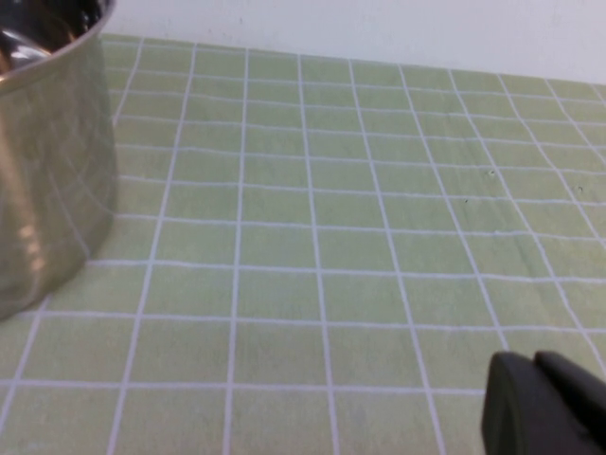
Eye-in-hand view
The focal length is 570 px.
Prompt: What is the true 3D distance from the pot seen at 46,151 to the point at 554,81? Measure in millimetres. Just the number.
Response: 504

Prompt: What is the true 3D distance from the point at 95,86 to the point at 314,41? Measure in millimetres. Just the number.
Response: 316

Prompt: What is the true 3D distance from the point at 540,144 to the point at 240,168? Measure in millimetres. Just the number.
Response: 256

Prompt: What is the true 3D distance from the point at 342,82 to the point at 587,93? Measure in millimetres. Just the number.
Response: 245

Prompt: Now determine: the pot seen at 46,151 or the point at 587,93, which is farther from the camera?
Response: point at 587,93

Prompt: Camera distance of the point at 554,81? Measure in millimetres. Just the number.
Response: 581

